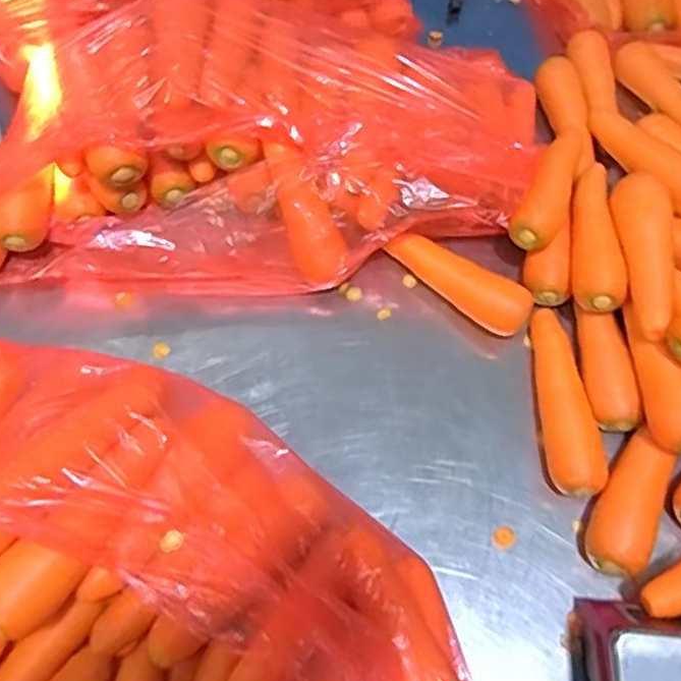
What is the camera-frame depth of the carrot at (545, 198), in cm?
70.1
